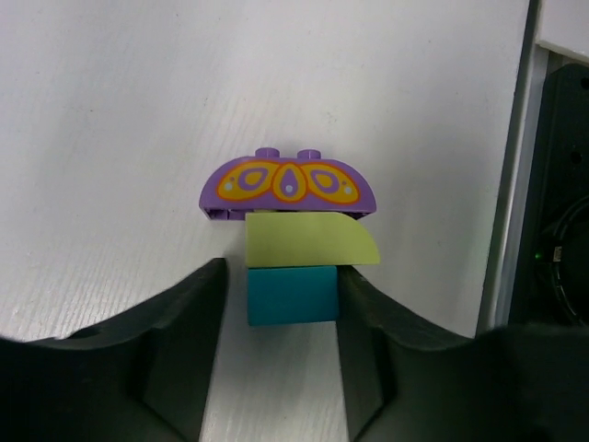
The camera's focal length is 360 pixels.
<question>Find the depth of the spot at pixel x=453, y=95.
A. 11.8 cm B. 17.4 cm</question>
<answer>B</answer>
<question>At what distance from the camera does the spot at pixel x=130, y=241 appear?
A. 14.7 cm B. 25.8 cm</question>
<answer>A</answer>
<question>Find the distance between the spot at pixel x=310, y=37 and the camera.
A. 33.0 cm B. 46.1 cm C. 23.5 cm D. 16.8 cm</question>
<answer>D</answer>
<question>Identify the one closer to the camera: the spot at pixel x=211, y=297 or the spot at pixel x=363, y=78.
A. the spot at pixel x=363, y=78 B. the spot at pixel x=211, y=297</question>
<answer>B</answer>
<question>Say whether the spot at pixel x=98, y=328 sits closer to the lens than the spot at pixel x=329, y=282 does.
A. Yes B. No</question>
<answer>A</answer>
